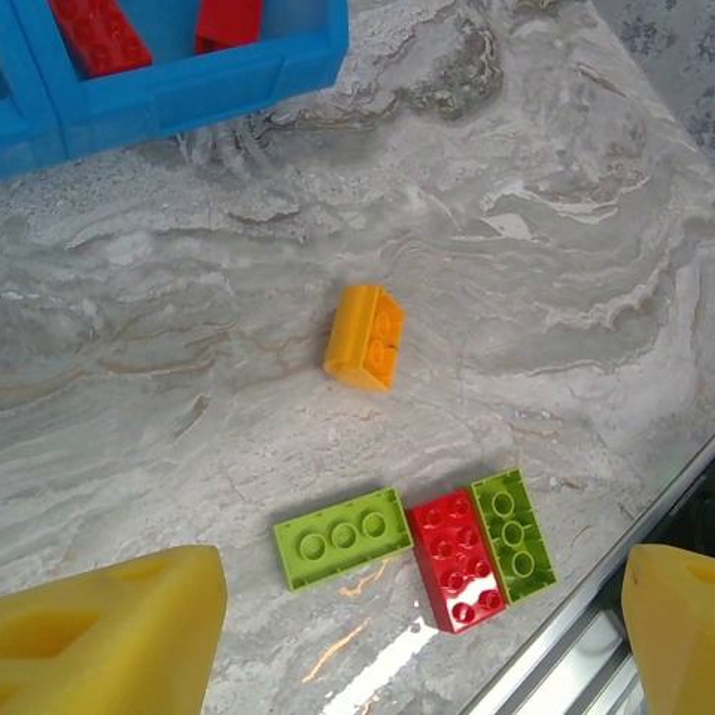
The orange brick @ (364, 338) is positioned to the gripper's left.
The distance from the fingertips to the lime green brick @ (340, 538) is 202 millimetres.
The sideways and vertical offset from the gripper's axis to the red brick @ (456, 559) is 18 millimetres to the right and 145 millimetres down.
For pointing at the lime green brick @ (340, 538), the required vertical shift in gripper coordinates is down.
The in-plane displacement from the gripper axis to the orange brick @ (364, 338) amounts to 29 millimetres to the left and 44 millimetres down.
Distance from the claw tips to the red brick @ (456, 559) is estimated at 211 millimetres.
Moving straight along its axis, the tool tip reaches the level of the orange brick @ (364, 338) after 196 millimetres.
